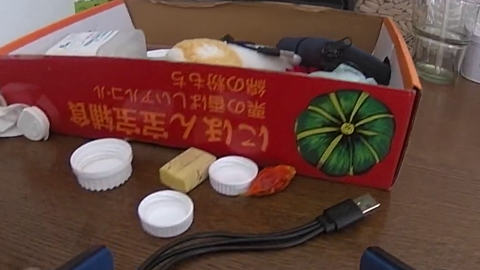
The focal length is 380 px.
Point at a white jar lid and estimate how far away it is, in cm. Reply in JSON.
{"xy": [166, 213], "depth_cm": 20.4}
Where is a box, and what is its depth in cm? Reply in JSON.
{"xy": [334, 130], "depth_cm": 22.1}
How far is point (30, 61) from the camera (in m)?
0.253
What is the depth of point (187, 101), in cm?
23.9
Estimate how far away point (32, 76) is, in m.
0.261
